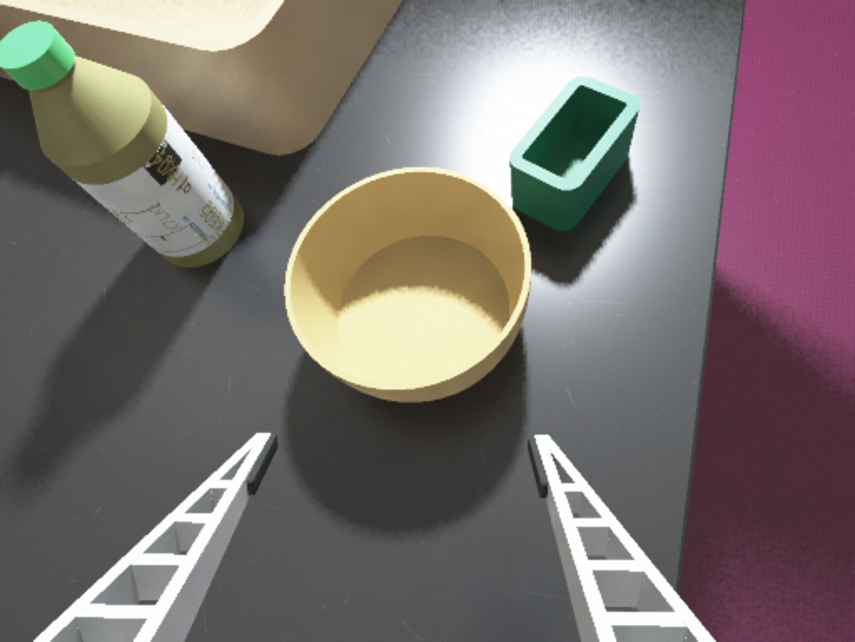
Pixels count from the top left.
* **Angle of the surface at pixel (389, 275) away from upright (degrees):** 90 deg
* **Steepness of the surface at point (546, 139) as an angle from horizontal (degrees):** 89 deg
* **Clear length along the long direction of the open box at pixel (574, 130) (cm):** 6.4 cm
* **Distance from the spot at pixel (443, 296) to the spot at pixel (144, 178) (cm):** 18.0 cm
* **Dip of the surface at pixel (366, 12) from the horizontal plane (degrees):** 90 deg
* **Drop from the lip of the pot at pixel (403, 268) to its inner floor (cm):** 5.2 cm
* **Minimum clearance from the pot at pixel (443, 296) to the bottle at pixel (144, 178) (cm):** 8.2 cm
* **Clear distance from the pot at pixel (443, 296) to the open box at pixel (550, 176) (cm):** 2.7 cm
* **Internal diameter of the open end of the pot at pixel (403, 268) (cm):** 12.5 cm
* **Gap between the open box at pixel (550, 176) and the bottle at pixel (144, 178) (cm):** 18.7 cm
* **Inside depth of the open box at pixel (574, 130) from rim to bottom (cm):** 3.5 cm
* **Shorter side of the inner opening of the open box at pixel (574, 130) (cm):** 3.2 cm
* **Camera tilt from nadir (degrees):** 26 deg
